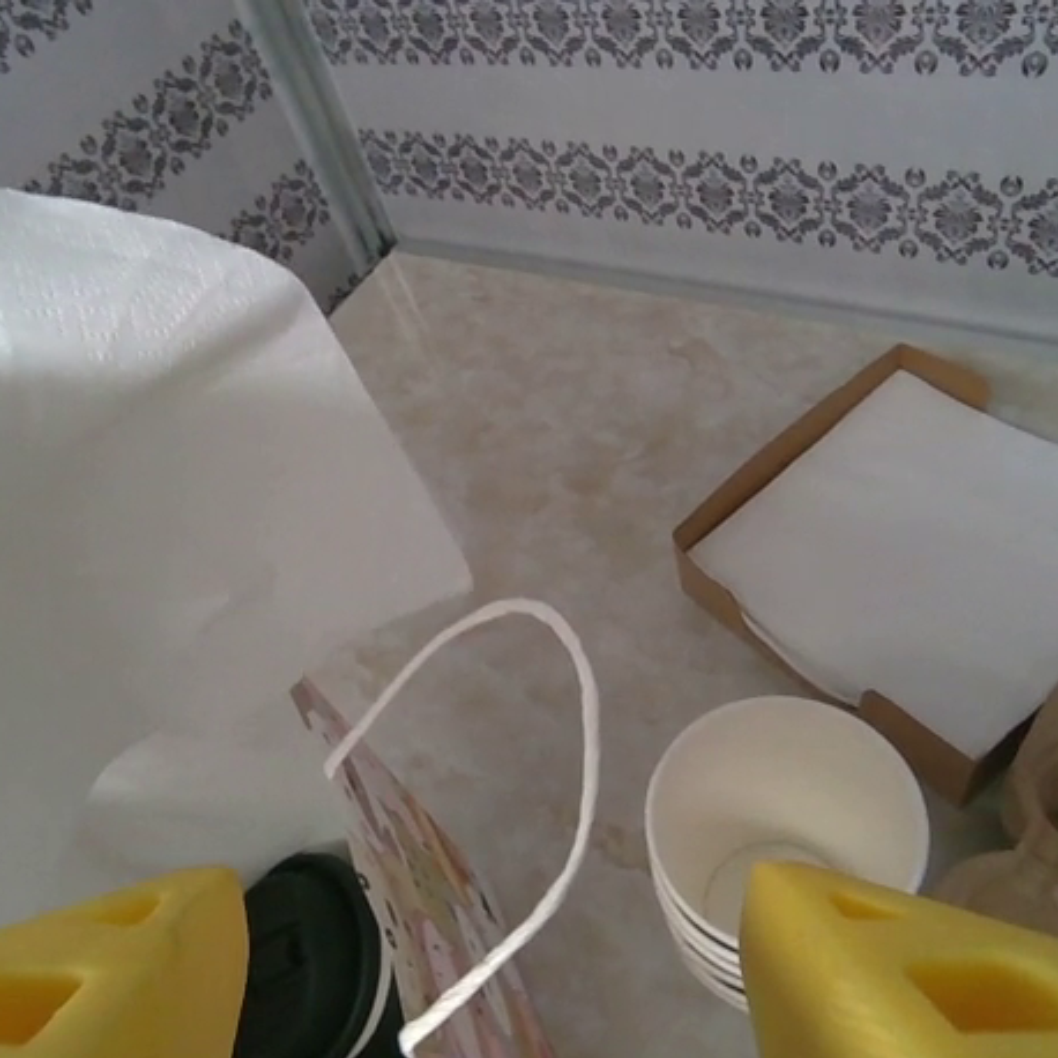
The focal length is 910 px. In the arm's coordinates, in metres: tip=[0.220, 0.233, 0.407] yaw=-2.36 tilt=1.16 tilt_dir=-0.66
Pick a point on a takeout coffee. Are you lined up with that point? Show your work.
Takeout coffee: at (299, 989)
Where the gripper would land if lowered vertically: below the image
Error right in the image ≈ -0.149 m
Error up in the image ≈ 0.063 m
Image right, in the arm's axes = (cos(yaw), sin(yaw)) = (cos(-2.36), sin(-2.36)) = (-0.710, -0.704)
Image up, in the arm's axes = (-sin(yaw), cos(yaw)) = (0.704, -0.710)
Move = error right × image right + error up × image up = -0.149 × (-0.710, -0.704) + 0.063 × (0.704, -0.710) = (0.150, 0.060) m
New position = tip + move = (0.220, 0.233) + (0.150, 0.060) = (0.370, 0.293) m
Distance to move = √(0.150² + 0.060²) = 0.162 m
Lined up (within 0.02 m)? 0.162 ≥ 0.02, so no
